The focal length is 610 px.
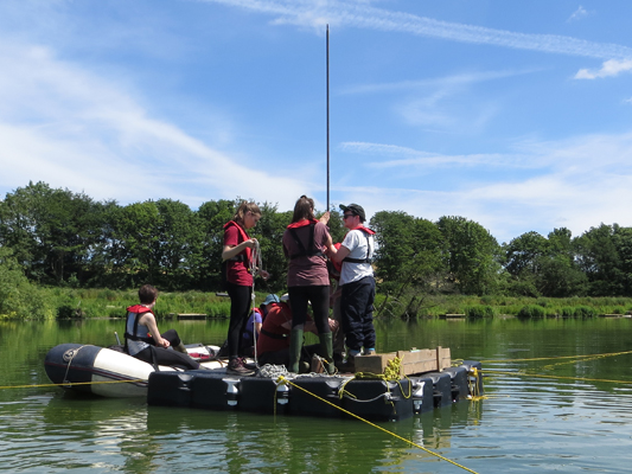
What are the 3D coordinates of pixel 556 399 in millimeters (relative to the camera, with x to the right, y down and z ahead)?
(3058, 2073, 7858)

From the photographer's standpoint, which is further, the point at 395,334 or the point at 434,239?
the point at 434,239

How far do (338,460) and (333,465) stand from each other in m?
0.14

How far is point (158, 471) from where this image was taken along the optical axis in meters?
4.48

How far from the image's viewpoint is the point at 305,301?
682 cm

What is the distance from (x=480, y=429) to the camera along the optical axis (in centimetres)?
595

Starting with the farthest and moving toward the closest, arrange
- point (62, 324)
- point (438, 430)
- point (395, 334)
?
point (62, 324) > point (395, 334) > point (438, 430)

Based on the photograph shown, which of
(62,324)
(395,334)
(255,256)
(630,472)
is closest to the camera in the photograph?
(630,472)

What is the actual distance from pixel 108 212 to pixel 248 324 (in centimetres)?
6726

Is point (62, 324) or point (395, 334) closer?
point (395, 334)

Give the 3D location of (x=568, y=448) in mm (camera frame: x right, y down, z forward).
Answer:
(2119, 1777, 5192)

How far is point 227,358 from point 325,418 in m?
3.18

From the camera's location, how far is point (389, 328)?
27.7m

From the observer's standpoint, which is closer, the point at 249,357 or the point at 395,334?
the point at 249,357

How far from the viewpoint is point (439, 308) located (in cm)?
4251

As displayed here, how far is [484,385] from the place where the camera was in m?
9.36

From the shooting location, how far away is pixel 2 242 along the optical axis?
218 ft

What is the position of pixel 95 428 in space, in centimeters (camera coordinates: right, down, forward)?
(-222, 193, 614)

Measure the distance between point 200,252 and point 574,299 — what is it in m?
39.7

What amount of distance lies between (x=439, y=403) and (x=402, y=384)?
1.00 metres

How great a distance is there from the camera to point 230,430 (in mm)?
5908

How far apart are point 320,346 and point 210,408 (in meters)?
1.45

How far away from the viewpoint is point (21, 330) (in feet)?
82.9
